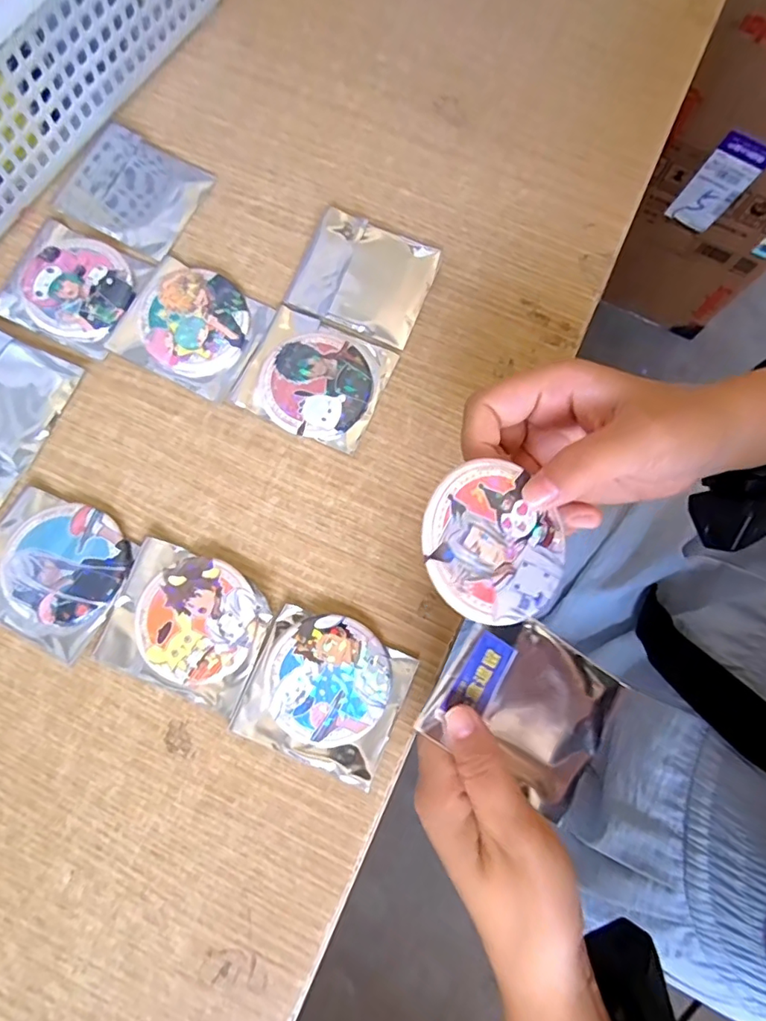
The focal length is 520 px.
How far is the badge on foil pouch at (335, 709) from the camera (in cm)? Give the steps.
Endpoints: (256, 661), (395, 720)
Real span ≈ 7.7 cm
Span in pixels = sqrt((395 - 256)^2 + (720 - 661)^2) = 151 px
Distance from the camera = focal length * real span / span in pixels = 520 * 7.7 / 151 = 26.5 cm
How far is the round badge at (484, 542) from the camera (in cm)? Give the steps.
Endpoints: (493, 458), (493, 626)
Real span ≈ 6.5 cm
Span in pixels = 626 - 458 = 168 px
Distance from the camera = focal length * real span / span in pixels = 520 * 6.5 / 168 = 20.1 cm
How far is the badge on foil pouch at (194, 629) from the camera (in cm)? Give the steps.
Endpoints: (120, 592), (258, 653)
Real span ≈ 7.9 cm
Span in pixels = sqrt((258 - 120)^2 + (653 - 592)^2) = 151 px
Distance from the camera = focal length * real span / span in pixels = 520 * 7.9 / 151 = 27.2 cm
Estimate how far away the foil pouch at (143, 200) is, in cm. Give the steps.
Endpoints: (78, 163), (187, 222)
Real span ≈ 7.8 cm
Span in pixels = sqrt((187 - 78)^2 + (222 - 163)^2) = 124 px
Distance from the camera = focal length * real span / span in pixels = 520 * 7.8 / 124 = 32.7 cm
